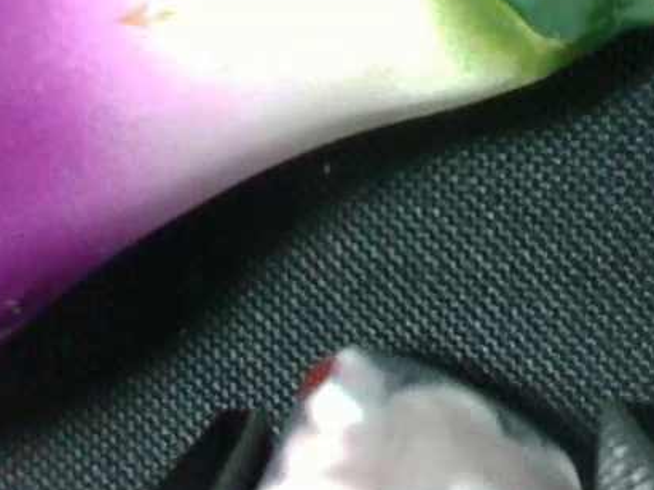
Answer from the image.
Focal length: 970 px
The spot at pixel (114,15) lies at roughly 108 mm from the camera.
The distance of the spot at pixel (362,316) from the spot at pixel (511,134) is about 35 mm.
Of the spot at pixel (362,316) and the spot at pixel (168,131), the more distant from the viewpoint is the spot at pixel (362,316).
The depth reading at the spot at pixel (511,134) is 138 mm.
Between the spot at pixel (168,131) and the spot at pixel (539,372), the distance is 67 mm.
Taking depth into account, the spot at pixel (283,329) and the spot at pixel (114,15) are 56 mm apart.
